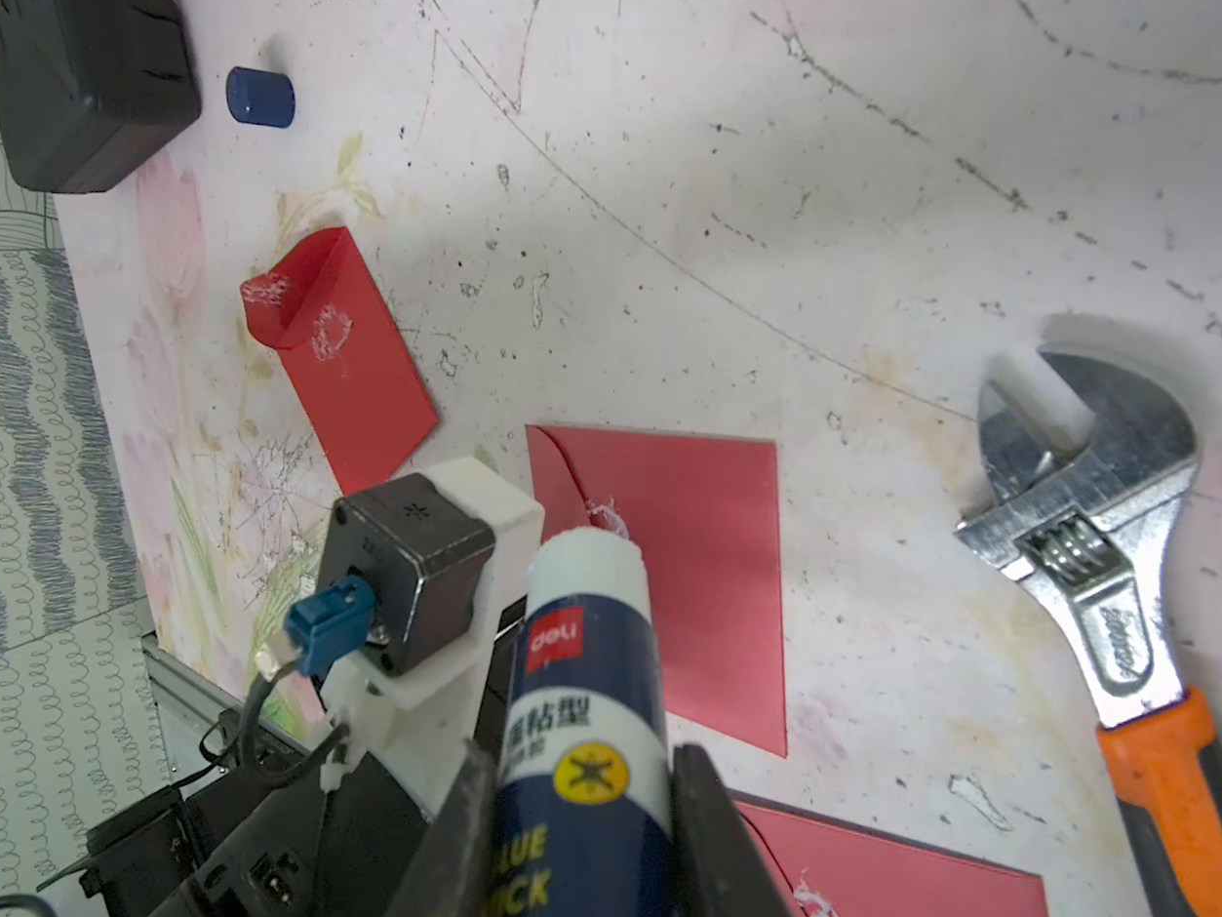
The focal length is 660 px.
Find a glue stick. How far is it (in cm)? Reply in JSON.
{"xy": [579, 903], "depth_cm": 6.8}
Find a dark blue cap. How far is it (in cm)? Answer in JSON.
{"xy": [261, 99], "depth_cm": 33.5}
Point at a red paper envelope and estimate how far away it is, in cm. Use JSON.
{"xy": [684, 489], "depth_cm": 24.2}
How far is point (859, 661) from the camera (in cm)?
21.3
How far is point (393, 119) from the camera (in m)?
0.302
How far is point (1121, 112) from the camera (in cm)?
14.9
